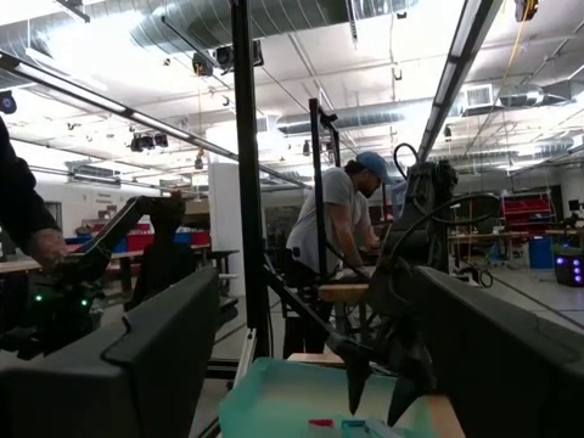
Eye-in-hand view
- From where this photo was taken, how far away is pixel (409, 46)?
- Looks like 3.96m.
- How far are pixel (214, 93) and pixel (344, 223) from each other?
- They're about 3.11m apart.
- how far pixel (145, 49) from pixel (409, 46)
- Estimated: 2.52m.
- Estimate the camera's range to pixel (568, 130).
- That's 5.67m.
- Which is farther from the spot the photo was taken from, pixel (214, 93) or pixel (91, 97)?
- My answer is pixel (214, 93).
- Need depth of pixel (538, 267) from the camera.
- It's about 6.08m away.
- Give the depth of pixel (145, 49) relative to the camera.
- Roughly 3.14m.
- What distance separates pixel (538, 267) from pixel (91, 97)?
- The distance is about 6.38m.
